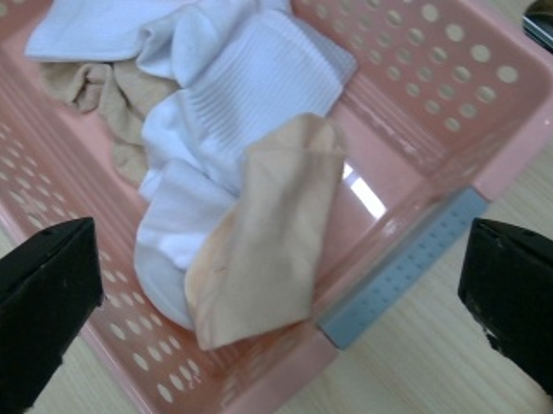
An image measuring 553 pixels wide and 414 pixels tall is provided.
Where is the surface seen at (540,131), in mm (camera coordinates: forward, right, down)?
(154, 102, -29)

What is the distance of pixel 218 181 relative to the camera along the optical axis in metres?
0.207

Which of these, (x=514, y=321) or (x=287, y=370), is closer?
(x=514, y=321)

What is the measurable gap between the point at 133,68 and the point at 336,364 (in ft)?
0.682

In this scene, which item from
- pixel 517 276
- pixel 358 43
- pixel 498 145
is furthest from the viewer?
pixel 358 43

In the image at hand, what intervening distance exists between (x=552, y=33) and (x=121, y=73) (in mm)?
289

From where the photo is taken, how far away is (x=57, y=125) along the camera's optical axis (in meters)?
0.235

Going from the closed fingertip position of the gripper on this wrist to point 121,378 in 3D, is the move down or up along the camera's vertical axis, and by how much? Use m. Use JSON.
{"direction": "down", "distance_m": 0.052}

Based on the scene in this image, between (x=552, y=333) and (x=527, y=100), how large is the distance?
13.6 cm

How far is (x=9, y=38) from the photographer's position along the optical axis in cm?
24.9

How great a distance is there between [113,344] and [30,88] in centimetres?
19.9

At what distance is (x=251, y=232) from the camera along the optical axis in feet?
0.530

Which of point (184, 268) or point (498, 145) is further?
point (184, 268)

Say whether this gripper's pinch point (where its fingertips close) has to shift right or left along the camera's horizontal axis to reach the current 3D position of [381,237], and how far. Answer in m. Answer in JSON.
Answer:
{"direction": "right", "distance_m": 0.055}

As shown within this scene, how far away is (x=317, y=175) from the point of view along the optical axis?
0.193 metres

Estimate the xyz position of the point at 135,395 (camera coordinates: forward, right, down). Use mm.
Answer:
(126, -49, 66)

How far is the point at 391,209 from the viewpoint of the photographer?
0.749 feet

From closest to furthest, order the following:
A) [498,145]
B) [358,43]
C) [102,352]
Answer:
[102,352], [498,145], [358,43]

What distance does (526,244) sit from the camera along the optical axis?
0.077 metres

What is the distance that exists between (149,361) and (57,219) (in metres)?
0.084

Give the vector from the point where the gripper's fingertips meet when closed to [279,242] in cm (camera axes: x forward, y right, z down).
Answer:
(5.5, 0.1, 0.7)

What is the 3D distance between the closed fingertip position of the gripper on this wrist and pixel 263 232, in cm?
5.2

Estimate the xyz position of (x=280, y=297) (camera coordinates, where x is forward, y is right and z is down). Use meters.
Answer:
(0.156, 0.001, 0.038)

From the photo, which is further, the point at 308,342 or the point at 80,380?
the point at 80,380

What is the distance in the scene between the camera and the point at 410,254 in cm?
14.1

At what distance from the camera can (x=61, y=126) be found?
0.235 m

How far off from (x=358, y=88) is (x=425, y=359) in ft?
0.546
